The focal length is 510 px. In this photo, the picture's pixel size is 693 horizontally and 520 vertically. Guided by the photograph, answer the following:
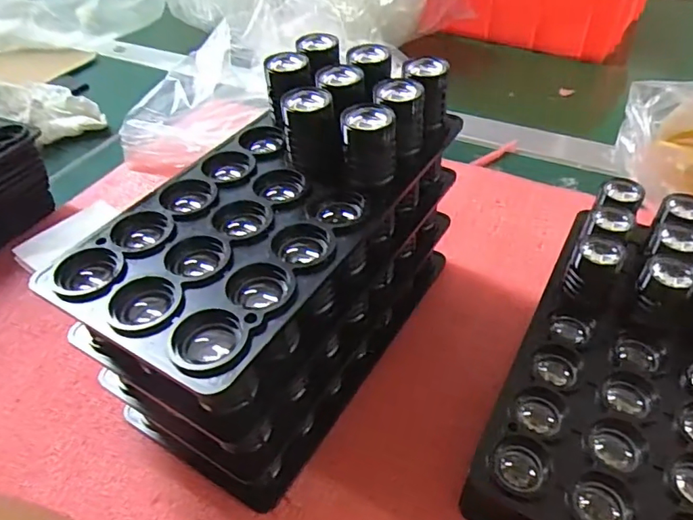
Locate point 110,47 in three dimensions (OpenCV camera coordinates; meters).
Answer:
(-0.292, -0.263, 0.646)

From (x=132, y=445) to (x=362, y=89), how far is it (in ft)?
0.699

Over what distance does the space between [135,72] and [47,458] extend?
551 mm

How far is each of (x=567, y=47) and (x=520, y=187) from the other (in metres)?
0.273

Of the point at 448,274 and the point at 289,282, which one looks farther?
the point at 448,274

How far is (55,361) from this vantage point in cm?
29.8

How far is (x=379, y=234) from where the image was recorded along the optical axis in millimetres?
247

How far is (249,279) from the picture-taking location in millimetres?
201

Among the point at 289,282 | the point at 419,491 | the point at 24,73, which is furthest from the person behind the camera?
the point at 24,73

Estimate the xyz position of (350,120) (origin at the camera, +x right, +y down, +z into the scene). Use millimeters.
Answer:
(2, -58, 216)

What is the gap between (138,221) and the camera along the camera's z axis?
8.92 inches

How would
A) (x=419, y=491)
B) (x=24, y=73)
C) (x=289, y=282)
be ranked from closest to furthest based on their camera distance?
(x=289, y=282) → (x=419, y=491) → (x=24, y=73)

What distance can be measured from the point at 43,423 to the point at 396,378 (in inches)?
7.47

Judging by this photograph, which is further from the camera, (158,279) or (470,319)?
(470,319)

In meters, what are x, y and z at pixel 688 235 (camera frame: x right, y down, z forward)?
(0.169, -0.012, 0.253)

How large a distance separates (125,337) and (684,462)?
0.227m

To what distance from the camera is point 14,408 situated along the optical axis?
0.280m

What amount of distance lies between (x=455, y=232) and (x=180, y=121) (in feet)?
0.840

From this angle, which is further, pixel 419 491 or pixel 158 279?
pixel 419 491

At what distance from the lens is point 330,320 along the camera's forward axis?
23.5 cm

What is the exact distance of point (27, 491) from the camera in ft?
0.816

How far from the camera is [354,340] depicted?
0.267 m

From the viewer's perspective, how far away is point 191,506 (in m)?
0.241
